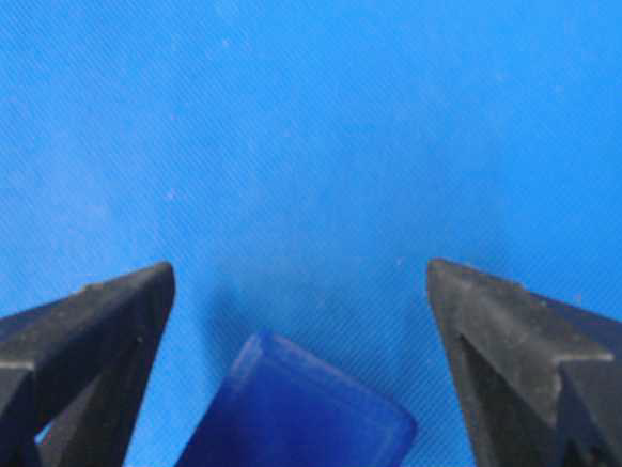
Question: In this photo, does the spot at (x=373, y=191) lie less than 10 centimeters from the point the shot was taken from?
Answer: no

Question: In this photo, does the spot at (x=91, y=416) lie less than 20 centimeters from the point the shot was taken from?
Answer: yes

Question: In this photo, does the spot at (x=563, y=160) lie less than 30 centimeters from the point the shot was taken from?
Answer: yes

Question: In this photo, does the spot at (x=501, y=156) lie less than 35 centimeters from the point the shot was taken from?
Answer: yes

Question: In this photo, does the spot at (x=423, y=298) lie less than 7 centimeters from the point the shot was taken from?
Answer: no

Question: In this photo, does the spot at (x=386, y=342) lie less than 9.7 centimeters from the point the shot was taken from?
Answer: no

